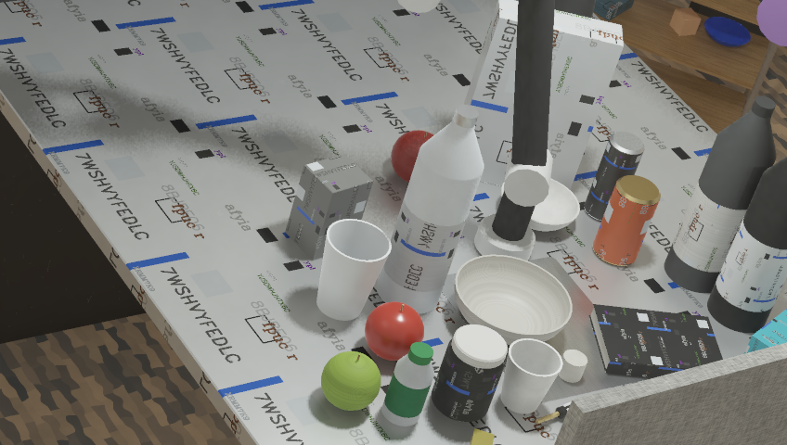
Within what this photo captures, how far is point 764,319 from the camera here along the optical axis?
332.2cm

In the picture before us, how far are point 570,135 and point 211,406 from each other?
0.941 m

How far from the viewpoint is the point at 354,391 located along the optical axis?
2.937 metres

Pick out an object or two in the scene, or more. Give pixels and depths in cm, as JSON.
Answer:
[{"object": "can", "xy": [612, 170], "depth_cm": 339.0}, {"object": "box", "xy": [326, 201], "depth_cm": 314.9}]

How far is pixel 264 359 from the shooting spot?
3.019m

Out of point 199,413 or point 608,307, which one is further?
point 199,413

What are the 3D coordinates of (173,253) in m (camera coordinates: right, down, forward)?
(-0.296, 0.042, 3.141)

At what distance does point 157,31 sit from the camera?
354.9 centimetres

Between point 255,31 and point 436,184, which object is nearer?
point 436,184

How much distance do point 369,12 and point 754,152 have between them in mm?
780

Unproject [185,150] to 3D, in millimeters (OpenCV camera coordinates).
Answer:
(-296, -102, 3329)

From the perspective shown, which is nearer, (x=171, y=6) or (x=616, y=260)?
(x=616, y=260)

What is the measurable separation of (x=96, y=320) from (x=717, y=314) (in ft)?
4.086

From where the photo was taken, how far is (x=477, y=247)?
3.309m

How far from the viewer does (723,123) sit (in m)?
5.101

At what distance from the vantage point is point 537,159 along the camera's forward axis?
3211 millimetres

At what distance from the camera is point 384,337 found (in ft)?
9.956

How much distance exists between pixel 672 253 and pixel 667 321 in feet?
0.480
